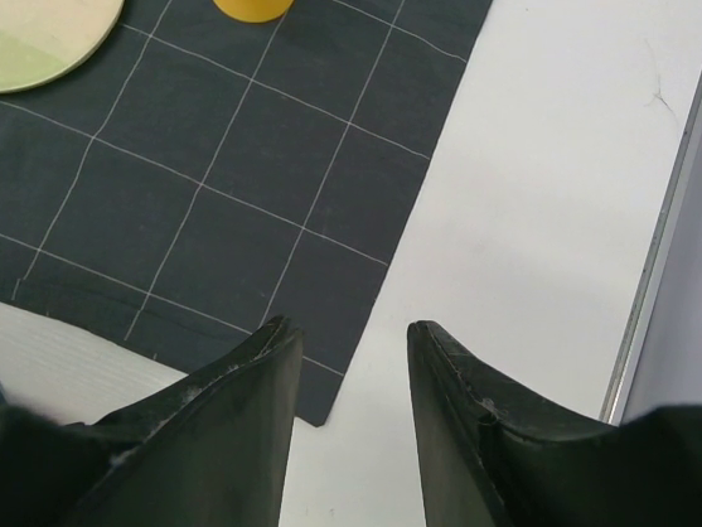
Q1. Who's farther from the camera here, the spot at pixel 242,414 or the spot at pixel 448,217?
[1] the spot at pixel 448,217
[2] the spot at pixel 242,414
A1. 1

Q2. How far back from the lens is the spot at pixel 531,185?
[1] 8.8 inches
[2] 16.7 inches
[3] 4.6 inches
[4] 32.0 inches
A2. 2

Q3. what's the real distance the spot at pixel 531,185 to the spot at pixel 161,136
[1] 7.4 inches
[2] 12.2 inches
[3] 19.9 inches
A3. 2

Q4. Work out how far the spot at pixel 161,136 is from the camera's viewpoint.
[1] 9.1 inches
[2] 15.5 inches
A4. 2

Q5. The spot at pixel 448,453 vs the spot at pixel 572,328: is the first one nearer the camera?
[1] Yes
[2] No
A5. 1

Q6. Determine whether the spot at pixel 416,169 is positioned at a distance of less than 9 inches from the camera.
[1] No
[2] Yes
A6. 1

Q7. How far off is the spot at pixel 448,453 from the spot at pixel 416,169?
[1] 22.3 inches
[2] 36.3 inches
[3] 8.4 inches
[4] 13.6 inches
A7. 4

